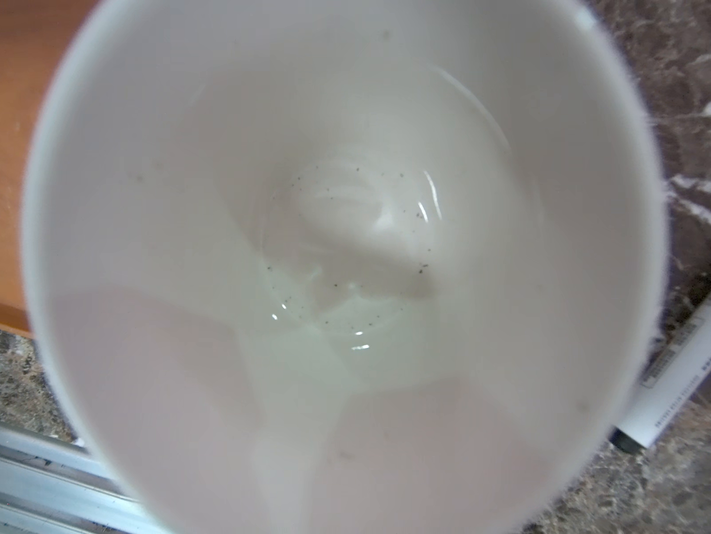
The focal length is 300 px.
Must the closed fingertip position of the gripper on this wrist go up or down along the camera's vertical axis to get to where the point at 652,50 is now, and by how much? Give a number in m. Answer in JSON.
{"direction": "up", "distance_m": 0.147}

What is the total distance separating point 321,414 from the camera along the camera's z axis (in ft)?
0.252

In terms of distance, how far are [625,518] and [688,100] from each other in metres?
0.209

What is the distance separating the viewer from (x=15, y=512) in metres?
0.177

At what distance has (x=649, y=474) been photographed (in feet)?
0.573

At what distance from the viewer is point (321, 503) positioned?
6.2cm

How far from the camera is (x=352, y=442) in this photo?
0.070 m

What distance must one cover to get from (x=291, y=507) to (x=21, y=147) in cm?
21.9

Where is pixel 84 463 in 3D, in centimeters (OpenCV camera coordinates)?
(-16.8, 11.3, 17.4)

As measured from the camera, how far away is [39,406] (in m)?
0.170

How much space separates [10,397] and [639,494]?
0.372 m

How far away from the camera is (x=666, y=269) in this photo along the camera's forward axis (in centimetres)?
16.3

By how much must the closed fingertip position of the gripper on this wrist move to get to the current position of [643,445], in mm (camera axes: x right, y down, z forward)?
(149, 32, 62)

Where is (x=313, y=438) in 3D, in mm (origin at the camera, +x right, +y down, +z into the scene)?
(-10, 38, 70)

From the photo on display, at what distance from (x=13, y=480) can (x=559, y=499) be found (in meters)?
0.331

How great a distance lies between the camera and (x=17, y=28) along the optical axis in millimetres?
144

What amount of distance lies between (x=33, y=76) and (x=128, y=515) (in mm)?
242

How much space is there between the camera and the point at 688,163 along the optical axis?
0.515 feet

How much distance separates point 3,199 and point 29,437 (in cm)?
13.5

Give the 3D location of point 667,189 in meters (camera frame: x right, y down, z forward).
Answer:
(0.155, -0.036, 0.158)
